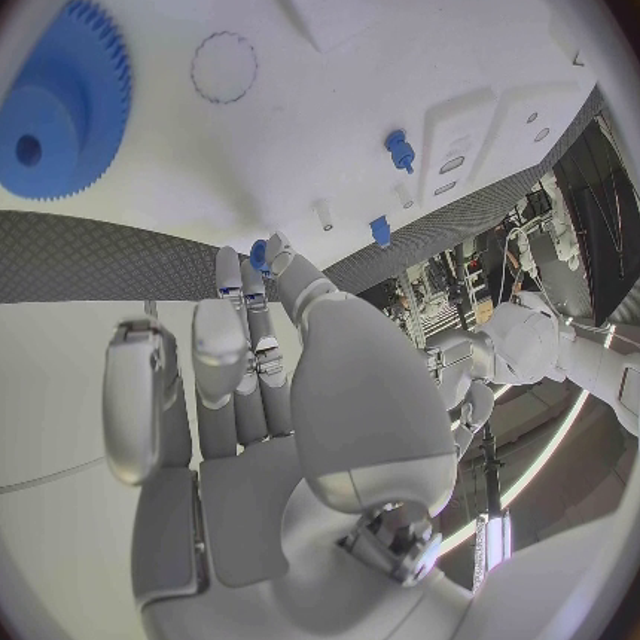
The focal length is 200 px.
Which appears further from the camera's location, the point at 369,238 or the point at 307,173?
the point at 369,238

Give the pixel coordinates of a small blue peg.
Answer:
(256, 255)

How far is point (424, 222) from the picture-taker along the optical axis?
0.920 feet

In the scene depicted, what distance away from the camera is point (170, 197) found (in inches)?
3.28

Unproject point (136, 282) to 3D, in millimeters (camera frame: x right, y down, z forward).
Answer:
(-166, -28, 132)

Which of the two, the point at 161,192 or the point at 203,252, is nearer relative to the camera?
the point at 161,192

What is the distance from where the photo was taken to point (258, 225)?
0.15m

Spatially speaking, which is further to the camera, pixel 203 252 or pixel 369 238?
pixel 369 238

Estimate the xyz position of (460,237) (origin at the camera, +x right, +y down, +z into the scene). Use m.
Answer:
(0.380, -0.174, 0.449)

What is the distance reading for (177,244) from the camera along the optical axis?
129 mm

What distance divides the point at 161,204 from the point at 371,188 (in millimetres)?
156

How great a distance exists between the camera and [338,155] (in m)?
0.11

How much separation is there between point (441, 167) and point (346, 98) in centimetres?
10.8

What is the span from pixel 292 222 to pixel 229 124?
98mm

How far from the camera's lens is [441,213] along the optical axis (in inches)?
10.44

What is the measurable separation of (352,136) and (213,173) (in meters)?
0.08

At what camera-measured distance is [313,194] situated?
5.43 inches

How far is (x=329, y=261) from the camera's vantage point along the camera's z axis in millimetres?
293
